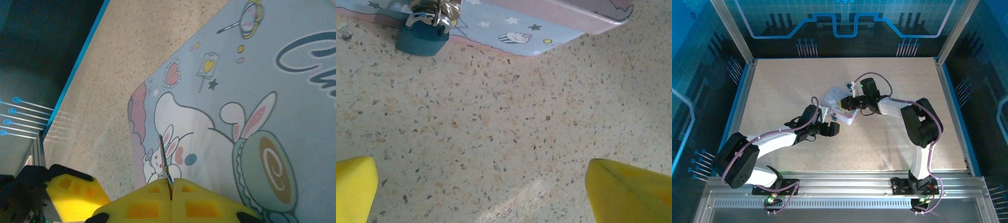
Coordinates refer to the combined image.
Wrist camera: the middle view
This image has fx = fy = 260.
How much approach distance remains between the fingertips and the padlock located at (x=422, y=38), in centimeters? 5.7 centimeters
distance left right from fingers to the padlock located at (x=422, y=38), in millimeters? 30 millimeters left
